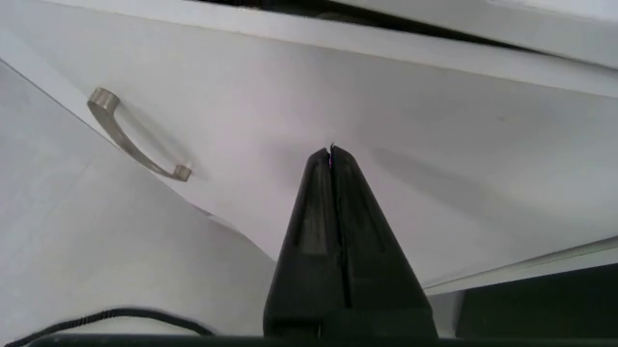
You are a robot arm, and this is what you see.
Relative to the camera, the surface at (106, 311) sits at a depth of 0.873 meters.
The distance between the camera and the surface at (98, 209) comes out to 0.997 meters.
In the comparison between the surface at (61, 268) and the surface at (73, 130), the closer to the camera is the surface at (61, 268).
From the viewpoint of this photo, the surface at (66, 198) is 1.021 meters away.
